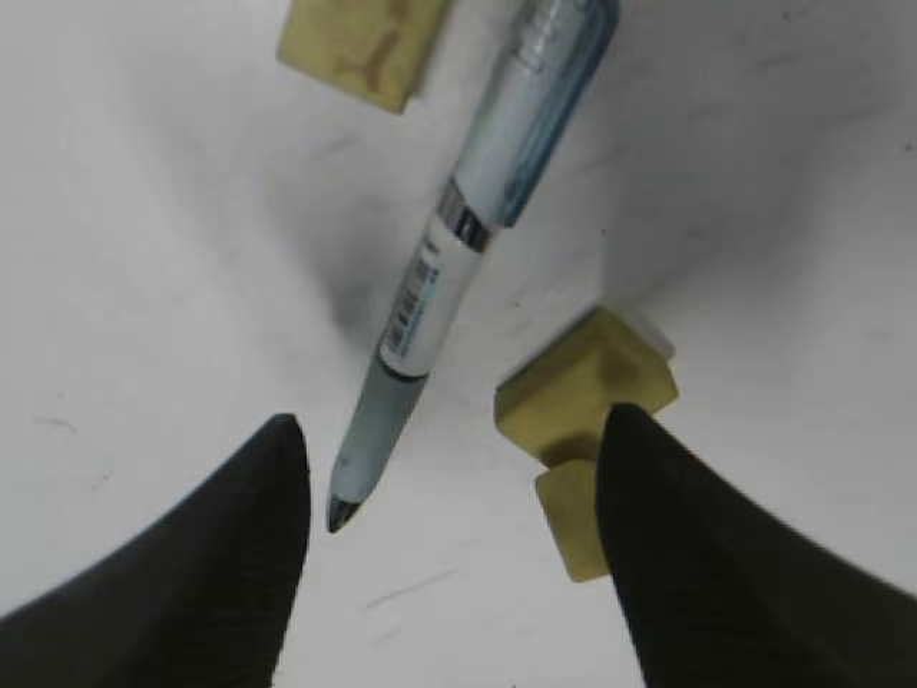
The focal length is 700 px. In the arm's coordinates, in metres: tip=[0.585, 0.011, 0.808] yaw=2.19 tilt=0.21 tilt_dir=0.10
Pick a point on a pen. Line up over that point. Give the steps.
Pen: at (459, 260)
Going straight down, the gripper lands at: (469, 338)
Error right in the picture ≈ -0.002 m
Error up in the picture ≈ 0.021 m
Picture right, in the arm's axes = (cos(yaw), sin(yaw)) = (cos(2.19), sin(2.19)) = (-0.580, 0.814)
Picture up, in the arm's axes = (-sin(yaw), cos(yaw)) = (-0.814, -0.580)
Move = error right × picture right + error up × picture up = -0.002 × (-0.580, 0.814) + 0.021 × (-0.814, -0.580) = (-0.016, -0.014) m
Target = tip + move = (0.585, 0.011) + (-0.016, -0.014) = (0.569, -0.003) m
Distance to move = √((-0.016)² + (-0.014)²) = 0.021 m
Lined up to begin with (within 0.02 m)? 0.021 ≥ 0.02, so no
